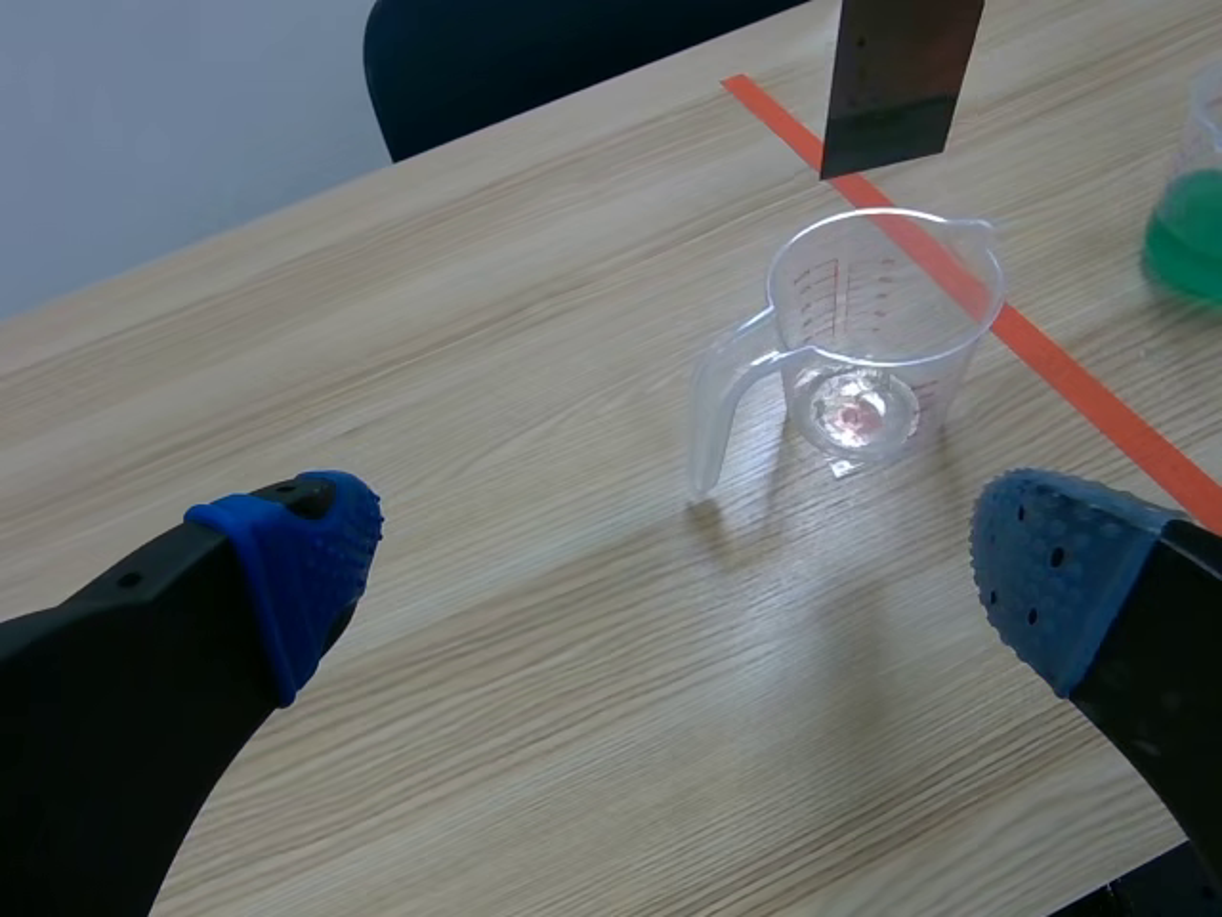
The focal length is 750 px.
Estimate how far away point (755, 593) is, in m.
0.329
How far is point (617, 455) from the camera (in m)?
0.384
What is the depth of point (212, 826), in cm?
31.0
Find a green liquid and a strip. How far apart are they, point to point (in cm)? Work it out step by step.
Green liquid: pixel (1186, 224), depth ≈ 36.0 cm
Strip: pixel (1093, 400), depth ≈ 35.4 cm
Difference in the image plane ≈ 9.9 cm
Depth difference = 36.0 - 35.4 = 0.6 cm
Straight-line distance = sqrt(difference in the image plane^2 + depth difference^2) = sqrt(9.9^2 + 0.6^2) = 9.9 cm
